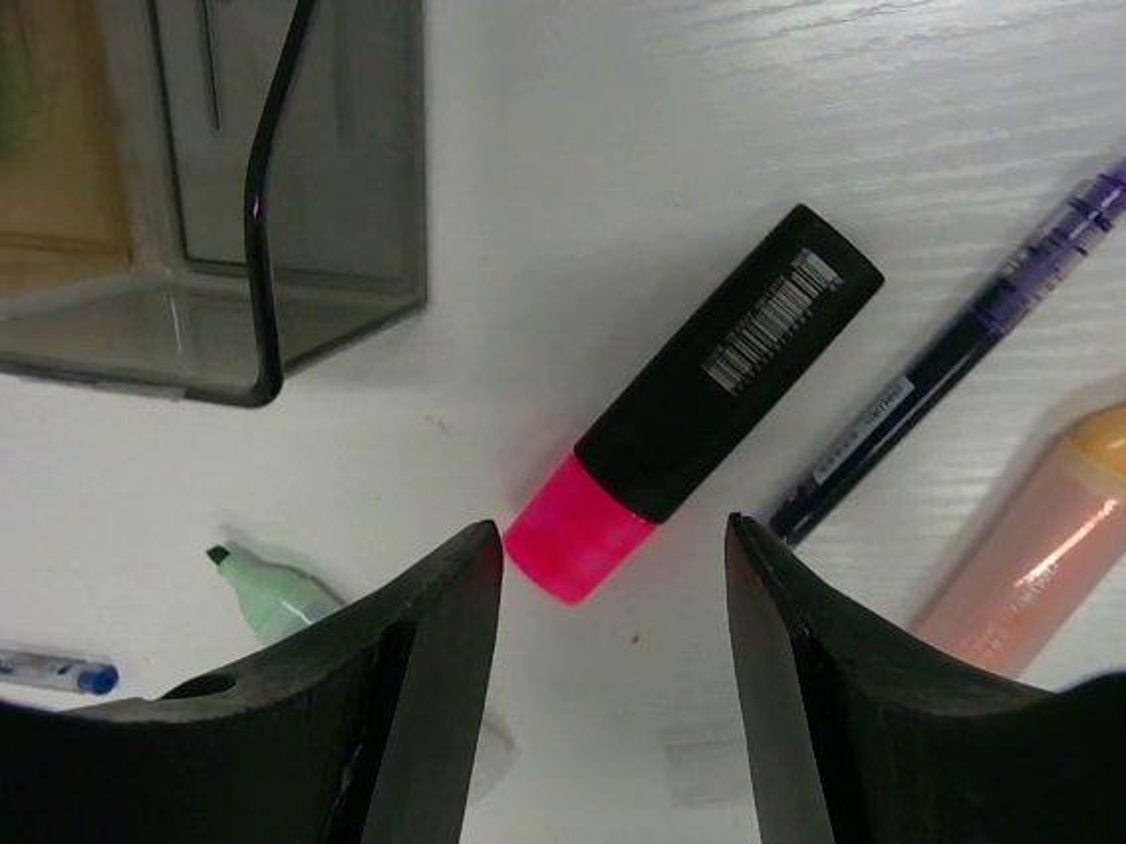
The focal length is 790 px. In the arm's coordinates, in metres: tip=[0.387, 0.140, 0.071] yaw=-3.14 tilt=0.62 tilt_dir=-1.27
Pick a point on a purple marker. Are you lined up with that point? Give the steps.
Purple marker: pixel (1105, 199)
Spot straight below the gripper: (639, 490)
Error right in the image ≈ 0.088 m
Error up in the image ≈ 0.061 m
Image right, in the arm's axes = (cos(yaw), sin(yaw)) = (cos(-3.14), sin(-3.14)) = (-1.000, -0.002)
Image up, in the arm's axes = (-sin(yaw), cos(yaw)) = (0.002, -1.000)
Move = error right × image right + error up × image up = 0.088 × (-1.000, -0.002) + 0.061 × (0.002, -1.000) = (-0.088, -0.061) m
Target = tip + move = (0.387, 0.140) + (-0.088, -0.061) = (0.299, 0.079) m
Length of the move = √((-0.088)² + (-0.061)²) = 0.107 m
Lined up (within 0.02 m)? 0.107 ≥ 0.02, so no
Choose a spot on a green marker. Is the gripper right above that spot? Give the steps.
Green marker: pixel (281, 598)
Spot straight below the gripper: (639, 490)
Error right in the image ≈ -0.102 m
Error up in the image ≈ -0.041 m
Image right, in the arm's axes = (cos(yaw), sin(yaw)) = (cos(-3.14), sin(-3.14)) = (-1.000, -0.002)
Image up, in the arm's axes = (-sin(yaw), cos(yaw)) = (0.002, -1.000)
Move = error right × image right + error up × image up = -0.102 × (-1.000, -0.002) + (-0.041) × (0.002, -1.000) = (0.102, 0.041) m
Target = tip + move = (0.387, 0.140) + (0.102, 0.041) = (0.489, 0.181) m
Length of the move = √(0.102² + 0.041²) = 0.110 m
Lined up (within 0.02 m)? 0.110 ≥ 0.02, so no
